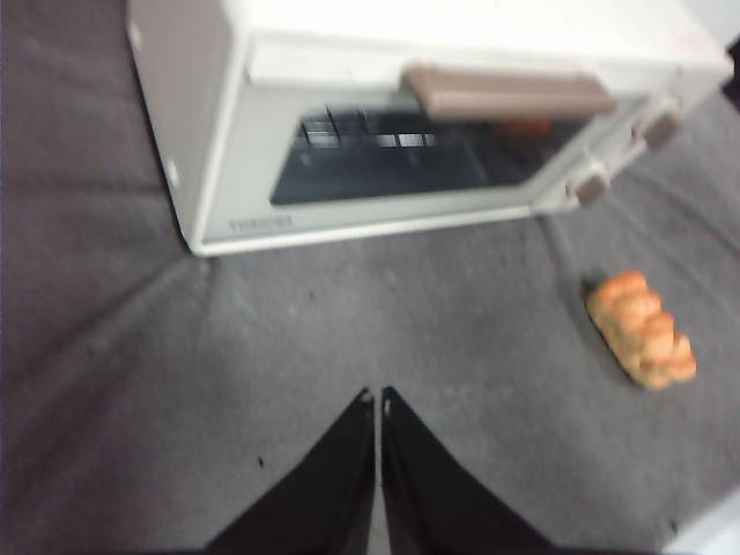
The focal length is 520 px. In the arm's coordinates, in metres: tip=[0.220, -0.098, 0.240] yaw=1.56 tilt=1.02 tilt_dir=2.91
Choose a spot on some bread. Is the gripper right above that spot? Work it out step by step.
Bread: at (653, 353)
Spot straight below the gripper: (247, 552)
Gap right in the image: about 0.304 m
Gap up in the image: about 0.158 m
Image right, in the arm's axes = (cos(yaw), sin(yaw)) = (cos(1.56), sin(1.56)) = (0.011, 1.000)
Image up, in the arm's axes = (-sin(yaw), cos(yaw)) = (-1.000, 0.011)
Move = gap right * image right + gap up * image up = 0.304 * (0.011, 1.000) + 0.158 * (-1.000, 0.011) = (-0.155, 0.306) m
Goal = tip + move = (0.220, -0.098) + (-0.155, 0.306) = (0.065, 0.208) m
Length of the move = sqrt((-0.155)^2 + 0.306^2) = 0.343 m
Lined up (within 0.02 m)? 0.343 >= 0.02, so no
